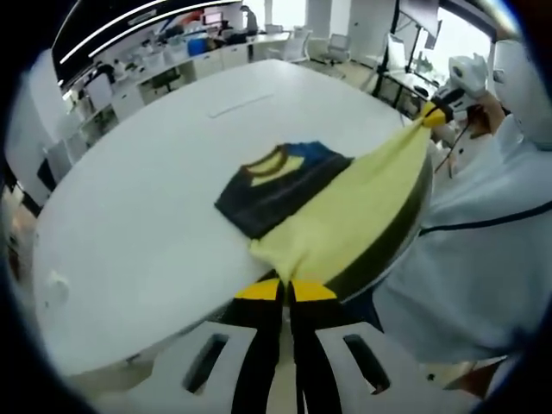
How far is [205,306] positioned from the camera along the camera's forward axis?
0.28 m

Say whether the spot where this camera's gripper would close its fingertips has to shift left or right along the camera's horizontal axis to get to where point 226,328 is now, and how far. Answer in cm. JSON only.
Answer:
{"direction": "left", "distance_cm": 2.1}

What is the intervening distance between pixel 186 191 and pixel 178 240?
0.14m

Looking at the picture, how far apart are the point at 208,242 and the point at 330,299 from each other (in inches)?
12.84

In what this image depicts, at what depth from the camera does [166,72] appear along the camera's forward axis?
2.02m

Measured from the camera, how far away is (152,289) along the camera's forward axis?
0.947 ft

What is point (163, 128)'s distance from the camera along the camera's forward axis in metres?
0.60

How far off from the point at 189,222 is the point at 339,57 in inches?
149.56

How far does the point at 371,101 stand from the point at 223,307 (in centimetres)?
97.7

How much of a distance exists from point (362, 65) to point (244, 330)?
554.1 centimetres

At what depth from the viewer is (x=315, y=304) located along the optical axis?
0.268 feet

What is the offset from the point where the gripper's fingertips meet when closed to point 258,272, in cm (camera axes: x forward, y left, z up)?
(20.1, 4.4, -8.0)

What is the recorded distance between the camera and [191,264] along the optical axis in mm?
328

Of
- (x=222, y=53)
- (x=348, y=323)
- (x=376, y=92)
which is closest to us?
(x=348, y=323)

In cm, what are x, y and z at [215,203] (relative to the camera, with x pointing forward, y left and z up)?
(40.0, 15.6, -0.1)

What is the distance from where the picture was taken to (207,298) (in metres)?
0.29

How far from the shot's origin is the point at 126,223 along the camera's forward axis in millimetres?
369

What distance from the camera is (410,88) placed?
1.931 ft

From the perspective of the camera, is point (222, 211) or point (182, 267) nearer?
point (182, 267)

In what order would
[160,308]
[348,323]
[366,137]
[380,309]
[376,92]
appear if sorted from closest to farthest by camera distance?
[348,323]
[380,309]
[160,308]
[366,137]
[376,92]

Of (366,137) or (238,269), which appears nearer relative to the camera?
(238,269)

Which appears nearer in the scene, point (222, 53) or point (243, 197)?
point (243, 197)

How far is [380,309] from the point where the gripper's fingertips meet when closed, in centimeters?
16.1

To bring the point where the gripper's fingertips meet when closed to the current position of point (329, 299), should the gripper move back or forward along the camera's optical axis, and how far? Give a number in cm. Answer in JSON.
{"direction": "back", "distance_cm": 3.8}

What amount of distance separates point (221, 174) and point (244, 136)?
0.16 m

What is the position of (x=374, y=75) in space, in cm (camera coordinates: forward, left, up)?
(169.4, -116.4, 163.2)

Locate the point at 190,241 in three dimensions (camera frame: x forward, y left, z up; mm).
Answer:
(355, 202, -81)
